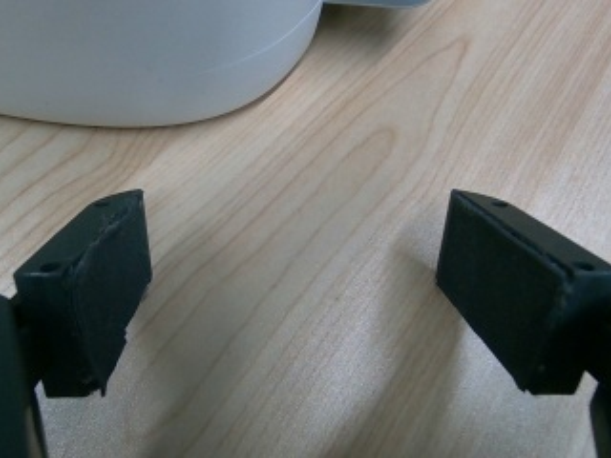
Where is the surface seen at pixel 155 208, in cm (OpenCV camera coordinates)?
(-4.1, -0.6, 11.0)

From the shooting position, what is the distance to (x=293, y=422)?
3.61 inches

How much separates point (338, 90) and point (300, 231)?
0.052 meters

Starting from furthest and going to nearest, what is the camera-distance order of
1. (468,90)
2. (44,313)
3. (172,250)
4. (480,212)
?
(468,90)
(172,250)
(480,212)
(44,313)

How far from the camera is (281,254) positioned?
0.108 meters

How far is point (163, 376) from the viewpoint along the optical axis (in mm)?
93

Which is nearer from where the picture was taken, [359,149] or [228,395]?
[228,395]

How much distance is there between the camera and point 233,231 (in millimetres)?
110

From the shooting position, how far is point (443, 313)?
4.17 inches

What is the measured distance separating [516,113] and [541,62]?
0.027 metres

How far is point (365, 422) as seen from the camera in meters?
0.093

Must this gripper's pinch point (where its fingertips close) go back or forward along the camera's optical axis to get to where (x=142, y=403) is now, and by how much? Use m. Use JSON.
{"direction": "back", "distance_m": 0.018}

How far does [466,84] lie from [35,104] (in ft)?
0.433

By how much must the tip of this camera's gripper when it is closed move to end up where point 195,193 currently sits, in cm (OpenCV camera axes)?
(-2.5, -0.5, 0.6)

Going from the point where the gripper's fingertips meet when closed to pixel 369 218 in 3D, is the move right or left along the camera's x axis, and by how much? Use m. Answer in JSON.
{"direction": "right", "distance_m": 0.022}

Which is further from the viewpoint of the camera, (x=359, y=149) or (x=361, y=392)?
(x=359, y=149)

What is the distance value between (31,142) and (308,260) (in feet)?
0.290

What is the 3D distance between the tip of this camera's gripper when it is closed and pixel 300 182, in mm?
14

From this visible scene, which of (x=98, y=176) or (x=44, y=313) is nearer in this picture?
(x=44, y=313)

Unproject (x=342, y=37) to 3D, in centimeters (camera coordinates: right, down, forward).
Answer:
(1.2, -6.6, 14.4)

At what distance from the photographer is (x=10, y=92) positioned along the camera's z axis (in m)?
0.106

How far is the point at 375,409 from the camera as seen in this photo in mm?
95

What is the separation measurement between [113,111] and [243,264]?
0.184ft

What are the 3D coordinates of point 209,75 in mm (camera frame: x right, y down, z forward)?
(-25, -40, 106)

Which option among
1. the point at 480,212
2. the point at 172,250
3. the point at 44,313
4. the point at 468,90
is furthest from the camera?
the point at 468,90

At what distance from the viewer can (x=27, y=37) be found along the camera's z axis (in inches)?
3.60
